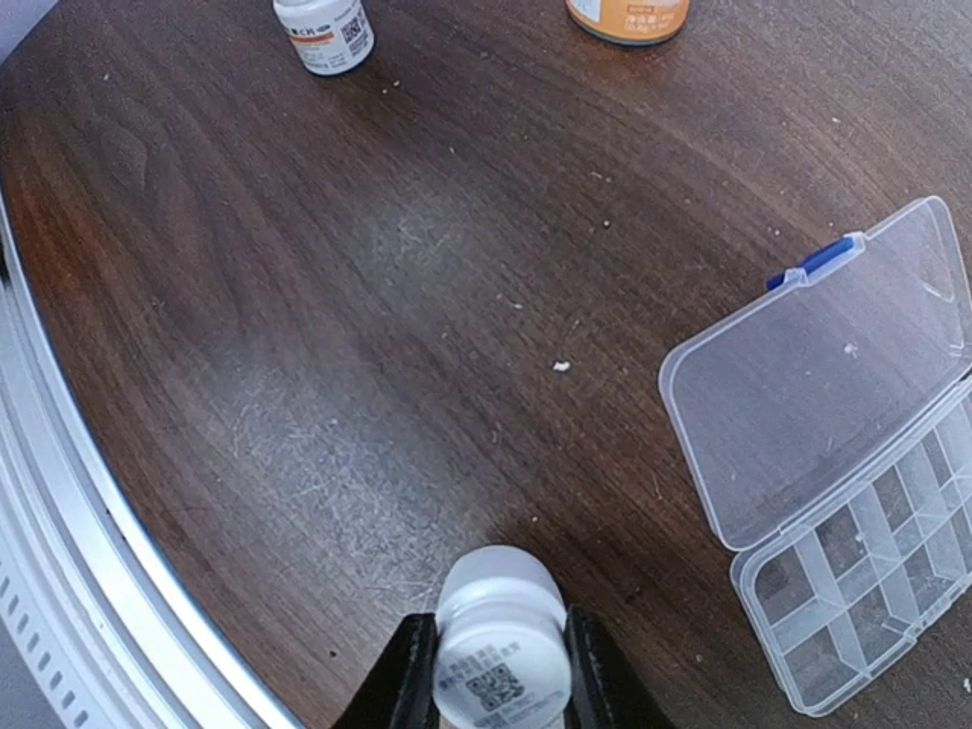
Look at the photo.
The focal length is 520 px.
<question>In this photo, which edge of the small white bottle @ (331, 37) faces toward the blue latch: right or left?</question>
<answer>right</answer>
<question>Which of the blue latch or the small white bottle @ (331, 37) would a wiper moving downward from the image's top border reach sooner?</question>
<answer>the small white bottle</answer>
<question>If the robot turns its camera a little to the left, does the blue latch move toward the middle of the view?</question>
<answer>no</answer>
